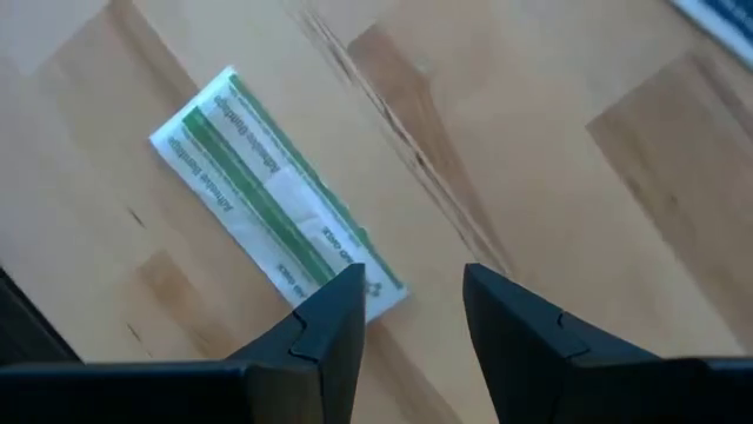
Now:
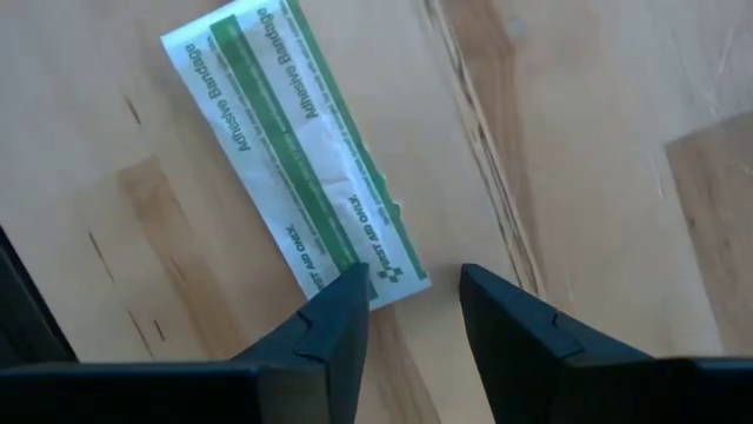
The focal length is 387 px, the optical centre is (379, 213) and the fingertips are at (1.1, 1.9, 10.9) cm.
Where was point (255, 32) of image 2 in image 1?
[216, 115]
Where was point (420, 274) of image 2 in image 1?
[397, 285]
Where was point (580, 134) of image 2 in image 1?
[506, 138]
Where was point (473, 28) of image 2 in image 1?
[388, 75]
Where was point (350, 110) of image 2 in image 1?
[305, 157]
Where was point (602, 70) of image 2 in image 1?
[508, 80]
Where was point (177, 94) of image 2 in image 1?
[168, 179]
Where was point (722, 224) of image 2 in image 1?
[662, 181]
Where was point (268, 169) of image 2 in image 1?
[250, 220]
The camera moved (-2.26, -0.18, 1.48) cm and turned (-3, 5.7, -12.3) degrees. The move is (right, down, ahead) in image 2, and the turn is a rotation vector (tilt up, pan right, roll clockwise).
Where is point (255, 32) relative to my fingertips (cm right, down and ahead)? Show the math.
Match in image 1: (216, 115)
Lens distortion: small
With the camera's turn undone = (216, 115) rotated by (3, -5.7, 12.3) degrees = (194, 49)
Disparity in x = 194 - 255 = -61 px
Pixels from centre = 194 - 379 = -185 px
Depth = (focal length * move right - pixels from centre * move ahead) / disparity = (387 * (-2.26) - (-185) * 1.48) / (-61) = (-874.62 - (-273.8)) / (-61) = -600.82 / (-61) = 9.8 cm
Right of the camera = (x - centre x) * depth / focal length = (255 - 379) * 9.8 / 387 = -3.1 cm
Down from the camera = (y - centre y) * depth / focal length = (32 - 213) * 9.8 / 387 = -4.6 cm
From the fingertips = (right, down, depth) - fingertips = (-3.1, -4.6, 9.8) - (1.1, 1.9, 10.9) = (-4.2, -6.5, -1.1) cm
Between the fingers? no
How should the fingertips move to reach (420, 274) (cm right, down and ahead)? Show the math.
Match in image 1: (397, 285)
Lens distortion: small
With the camera's turn undone = (397, 285) rotated by (3, -5.7, 12.3) degrees = (345, 263)
Disparity in x = 345 - 420 = -75 px
Pixels from centre = 345 - 379 = -34 px
Depth = (focal length * move right - pixels from centre * move ahead) / disparity = (387 * (-2.26) - (-34) * 1.48) / (-75) = (-874.62 - (-50.32)) / (-75) = -824.3 / (-75) = 11.0 cm
Right of the camera = (x - centre x) * depth / focal length = (420 - 379) * 11.0 / 387 = 1.2 cm
Down from the camera = (y - centre y) * depth / focal length = (274 - 213) * 11.0 / 387 = 1.7 cm
From the fingertips = (right, down, depth) - fingertips = (1.2, 1.7, 11.0) - (1.1, 1.9, 10.9) = (0.1, -0.2, 0.1) cm
Between the fingers? yes
